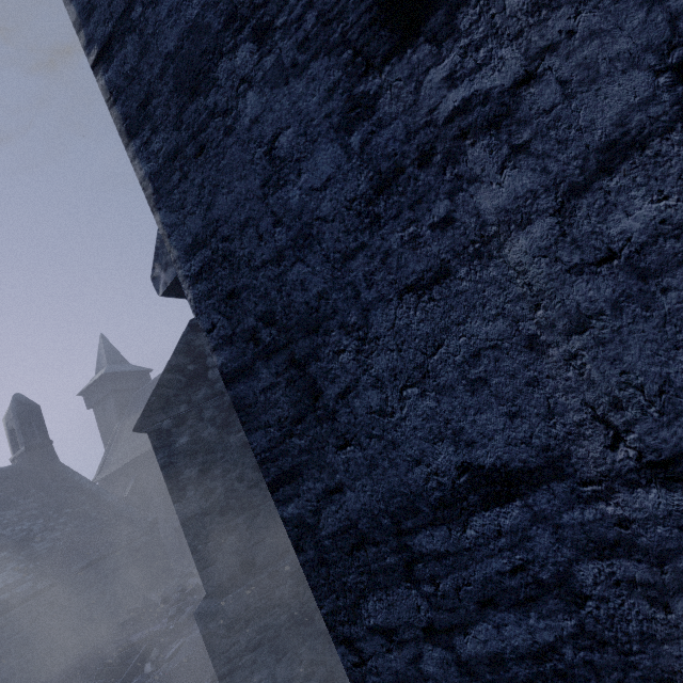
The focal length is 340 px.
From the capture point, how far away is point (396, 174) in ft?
4.79

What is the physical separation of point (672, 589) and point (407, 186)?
5.54 ft

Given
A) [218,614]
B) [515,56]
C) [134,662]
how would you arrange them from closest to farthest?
[515,56], [218,614], [134,662]

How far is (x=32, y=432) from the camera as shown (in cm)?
2039

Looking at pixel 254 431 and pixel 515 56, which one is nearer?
pixel 515 56

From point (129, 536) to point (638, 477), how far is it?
19901 mm

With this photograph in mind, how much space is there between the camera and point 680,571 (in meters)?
1.09

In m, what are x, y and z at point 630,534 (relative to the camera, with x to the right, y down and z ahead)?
(0.97, 0.64, 1.14)

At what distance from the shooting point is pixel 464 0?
4.37 feet

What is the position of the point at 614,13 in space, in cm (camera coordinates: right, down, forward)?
(91, -109, 114)

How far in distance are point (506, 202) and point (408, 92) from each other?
2.10 feet

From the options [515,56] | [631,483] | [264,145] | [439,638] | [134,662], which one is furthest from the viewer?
[134,662]

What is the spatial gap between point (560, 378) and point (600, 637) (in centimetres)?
90

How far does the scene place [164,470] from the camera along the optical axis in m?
4.81

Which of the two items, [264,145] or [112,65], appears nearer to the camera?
[264,145]

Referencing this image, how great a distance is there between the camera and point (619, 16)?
1131 millimetres

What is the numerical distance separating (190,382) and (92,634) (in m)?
15.4

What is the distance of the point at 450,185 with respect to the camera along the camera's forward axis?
4.48 feet

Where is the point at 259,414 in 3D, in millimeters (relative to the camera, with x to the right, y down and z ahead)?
(-428, 383, 1791)

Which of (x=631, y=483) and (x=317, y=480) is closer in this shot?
(x=631, y=483)

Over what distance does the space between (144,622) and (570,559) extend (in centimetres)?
1581

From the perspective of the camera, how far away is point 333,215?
1589 mm

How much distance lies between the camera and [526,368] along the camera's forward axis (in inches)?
49.8
